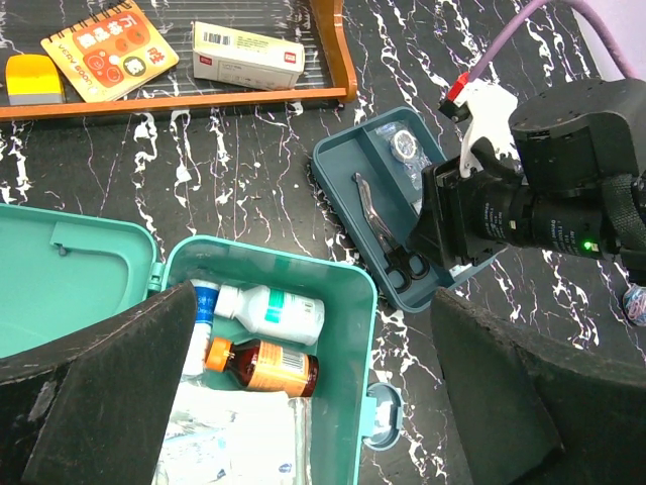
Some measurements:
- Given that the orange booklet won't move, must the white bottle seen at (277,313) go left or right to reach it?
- left
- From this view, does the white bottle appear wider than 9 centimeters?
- no
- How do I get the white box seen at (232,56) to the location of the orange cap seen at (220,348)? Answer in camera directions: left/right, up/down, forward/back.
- left by 0.0 centimeters, down by 28.0 centimeters and back by 4.8 centimeters
